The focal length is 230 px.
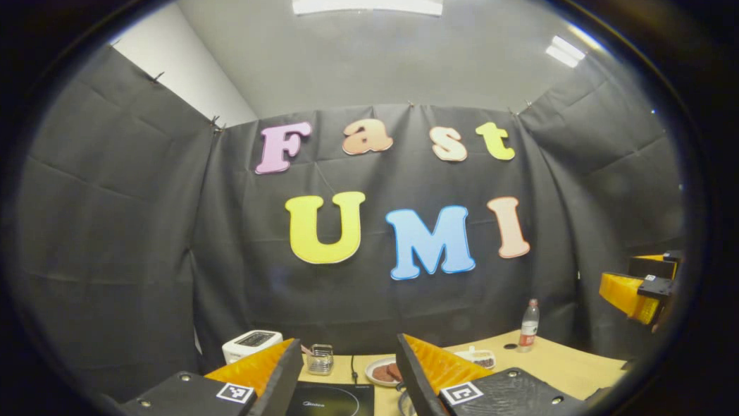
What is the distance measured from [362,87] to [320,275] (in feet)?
7.588

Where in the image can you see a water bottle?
(528,326)

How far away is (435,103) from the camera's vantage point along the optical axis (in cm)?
126.1

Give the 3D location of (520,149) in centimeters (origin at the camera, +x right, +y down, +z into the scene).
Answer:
(89.2, -41.1, 107.4)

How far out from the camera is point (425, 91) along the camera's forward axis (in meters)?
2.227

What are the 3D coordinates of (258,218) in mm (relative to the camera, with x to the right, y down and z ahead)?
(-509, 49, 948)

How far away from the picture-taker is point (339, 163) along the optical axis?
3.484ft

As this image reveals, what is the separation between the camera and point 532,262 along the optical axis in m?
0.848

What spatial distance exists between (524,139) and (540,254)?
0.758 metres

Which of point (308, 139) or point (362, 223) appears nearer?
point (362, 223)

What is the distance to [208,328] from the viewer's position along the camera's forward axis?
71.0 centimetres

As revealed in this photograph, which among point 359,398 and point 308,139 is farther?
point 308,139

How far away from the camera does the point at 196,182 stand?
0.961 meters

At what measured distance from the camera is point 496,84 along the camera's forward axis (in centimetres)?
195.4

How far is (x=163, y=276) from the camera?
23.71 inches

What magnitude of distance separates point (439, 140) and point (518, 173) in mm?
485

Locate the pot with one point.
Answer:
(406, 407)

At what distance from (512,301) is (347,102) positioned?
104.97 inches

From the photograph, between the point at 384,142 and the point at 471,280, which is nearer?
the point at 471,280
